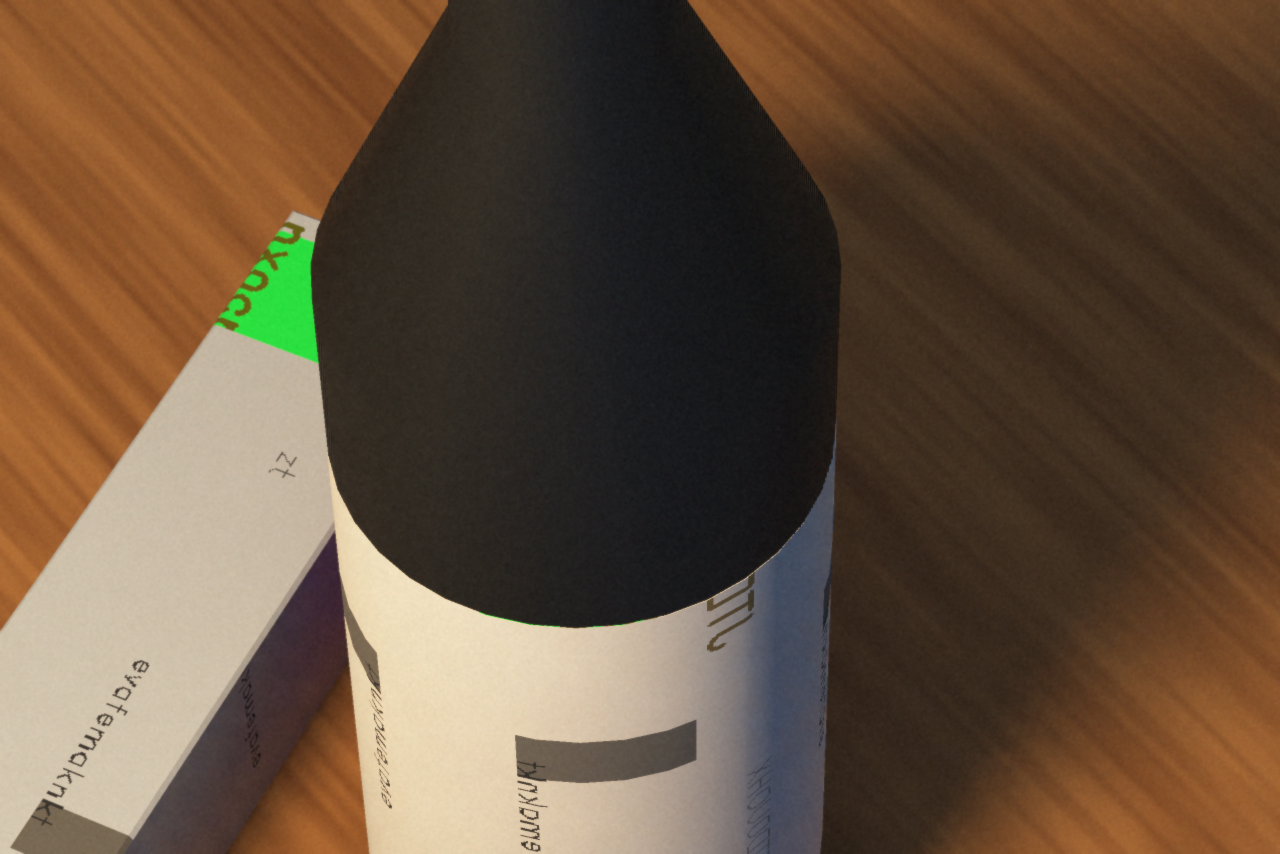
Query: which one is more distant the spot at <185, 373> or the spot at <442, 449>
Result: spot at <185, 373>
Query: Judging from the image, how far is the spot at <185, 373> from the spot at <685, 447>? (in mm) No need to be exact.
Result: 216
Query: Please report the distance between the lens and the spot at <1188, 467>. (in mm) No need to be exact.
Result: 873
Query: Of the two, the spot at <685, 447> and the spot at <40, 838>, which one is farther back?
Result: spot at <40, 838>
Query: What's the spatial distance between the spot at <40, 838> and the spot at <442, 449>? (in mm) No need to be exact.
Result: 166
